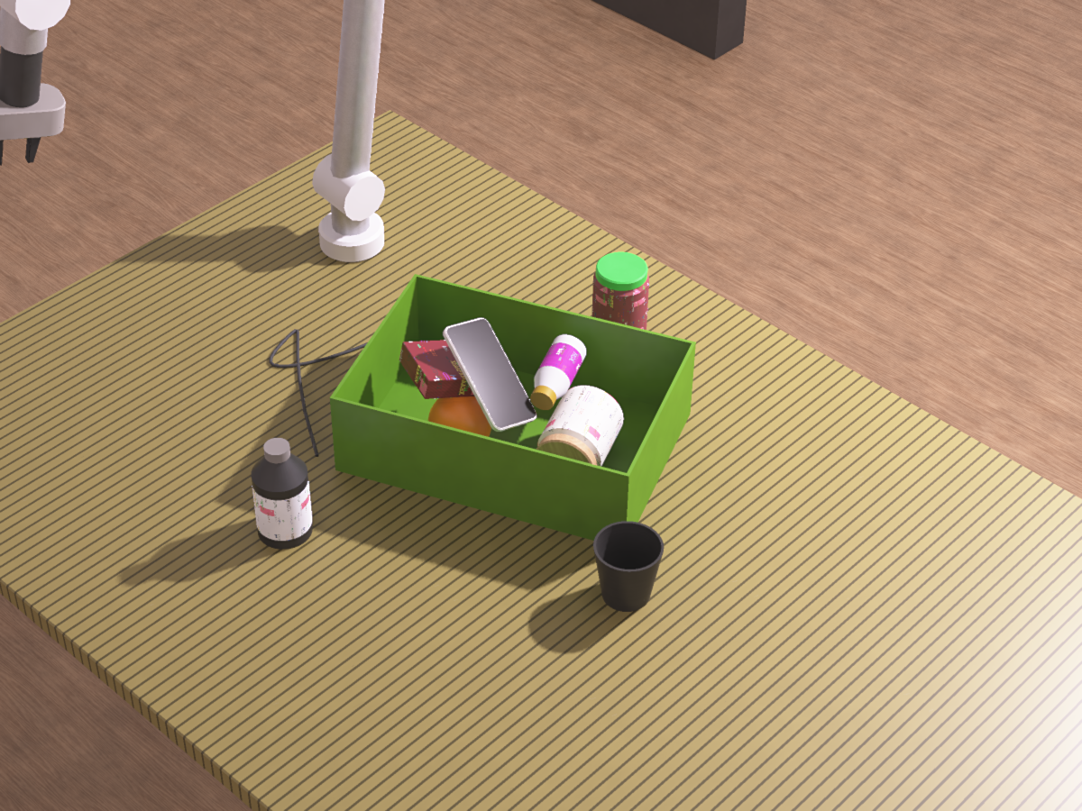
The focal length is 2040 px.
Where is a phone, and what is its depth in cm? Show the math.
Pixel: (490, 374)
Edges: (463, 323), (516, 426)
Apparent size = √((516 - 463)² + (426 - 323)²) = 116 px
True size ≈ 14.6 cm
Depth = focal length · true size / apparent size = 2040 · 14.6 / 116 = 256.8 cm
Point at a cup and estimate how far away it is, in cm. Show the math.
Pixel: (628, 563)
Edges: (628, 521), (628, 611)
Apparent size = 611 - 521 = 90 px
True size ≈ 10.4 cm
Depth = focal length · true size / apparent size = 2040 · 10.4 / 90 = 235.7 cm
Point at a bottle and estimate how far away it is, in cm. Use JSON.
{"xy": [557, 371], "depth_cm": 252.4}
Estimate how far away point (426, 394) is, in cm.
248.8
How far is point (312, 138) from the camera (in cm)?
462.2
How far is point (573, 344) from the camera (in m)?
2.558
